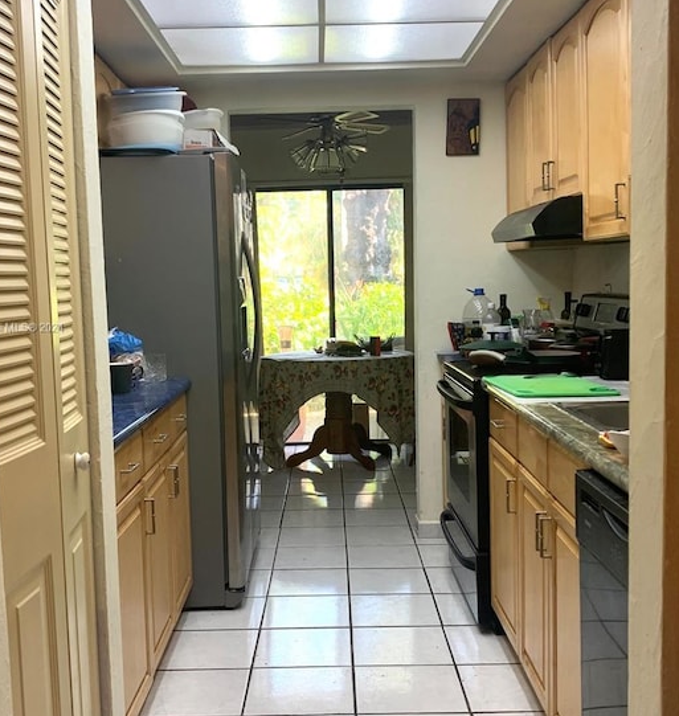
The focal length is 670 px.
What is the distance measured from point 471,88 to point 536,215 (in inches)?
41.9

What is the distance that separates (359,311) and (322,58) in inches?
110

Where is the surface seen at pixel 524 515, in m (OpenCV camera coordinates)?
(0.56, 0.47, 2.06)

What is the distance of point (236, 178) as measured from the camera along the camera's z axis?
2.71 meters

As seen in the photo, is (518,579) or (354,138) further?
(354,138)

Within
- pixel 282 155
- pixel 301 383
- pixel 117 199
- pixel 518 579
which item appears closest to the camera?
pixel 518 579

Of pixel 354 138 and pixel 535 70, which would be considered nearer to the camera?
pixel 535 70

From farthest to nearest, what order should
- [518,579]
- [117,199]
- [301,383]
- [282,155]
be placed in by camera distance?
[282,155]
[301,383]
[117,199]
[518,579]

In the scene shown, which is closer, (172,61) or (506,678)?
(506,678)

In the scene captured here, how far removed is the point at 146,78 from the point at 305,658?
2.56m

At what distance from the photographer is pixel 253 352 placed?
3041 millimetres

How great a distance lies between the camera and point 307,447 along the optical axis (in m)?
5.23

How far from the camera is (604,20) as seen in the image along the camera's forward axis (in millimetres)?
2212

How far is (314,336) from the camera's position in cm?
562

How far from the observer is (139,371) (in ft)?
8.02

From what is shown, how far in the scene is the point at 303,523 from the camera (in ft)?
12.1

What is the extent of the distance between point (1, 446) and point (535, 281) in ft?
9.50

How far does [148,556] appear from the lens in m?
2.06

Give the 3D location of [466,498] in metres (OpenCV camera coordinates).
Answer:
(0.50, 0.55, 2.71)

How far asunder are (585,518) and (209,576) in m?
1.71

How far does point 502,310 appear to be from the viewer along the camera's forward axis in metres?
3.38

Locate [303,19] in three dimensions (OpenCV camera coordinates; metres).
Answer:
(-0.14, -1.29, 2.51)

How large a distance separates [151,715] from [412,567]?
1.39m
